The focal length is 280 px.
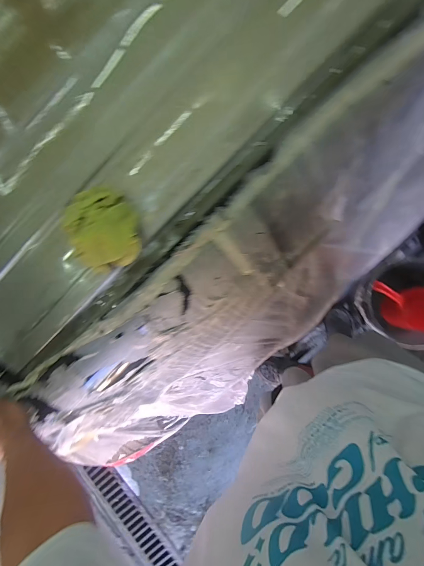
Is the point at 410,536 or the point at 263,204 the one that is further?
the point at 263,204

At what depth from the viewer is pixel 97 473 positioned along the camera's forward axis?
6.891ft

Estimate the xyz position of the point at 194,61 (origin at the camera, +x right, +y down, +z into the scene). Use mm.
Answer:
(-30, -372, 463)

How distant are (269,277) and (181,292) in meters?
0.198

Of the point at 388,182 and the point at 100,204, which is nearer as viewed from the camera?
the point at 100,204

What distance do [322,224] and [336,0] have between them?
0.359 meters

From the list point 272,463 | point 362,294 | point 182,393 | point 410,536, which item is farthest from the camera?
point 362,294

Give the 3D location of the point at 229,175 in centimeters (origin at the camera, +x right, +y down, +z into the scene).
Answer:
(2.8, -17.3, 44.3)

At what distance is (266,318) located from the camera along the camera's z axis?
70.8 centimetres

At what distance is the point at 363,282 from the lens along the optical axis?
3.524ft

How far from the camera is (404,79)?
0.428 metres

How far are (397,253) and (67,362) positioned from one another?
1.359 meters

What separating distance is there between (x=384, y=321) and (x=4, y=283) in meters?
1.266

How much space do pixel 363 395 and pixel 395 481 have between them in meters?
0.178

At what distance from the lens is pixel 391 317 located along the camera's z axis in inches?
43.07

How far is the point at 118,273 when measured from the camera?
467 mm

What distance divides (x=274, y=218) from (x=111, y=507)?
2.492m

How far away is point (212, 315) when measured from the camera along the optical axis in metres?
0.537

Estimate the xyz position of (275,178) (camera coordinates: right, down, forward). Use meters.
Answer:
(0.100, -0.165, 0.435)

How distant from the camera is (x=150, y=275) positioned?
0.457 m

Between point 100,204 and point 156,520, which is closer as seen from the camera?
point 100,204

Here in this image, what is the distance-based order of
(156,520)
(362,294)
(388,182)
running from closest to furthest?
1. (388,182)
2. (362,294)
3. (156,520)

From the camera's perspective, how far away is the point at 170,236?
0.462 meters
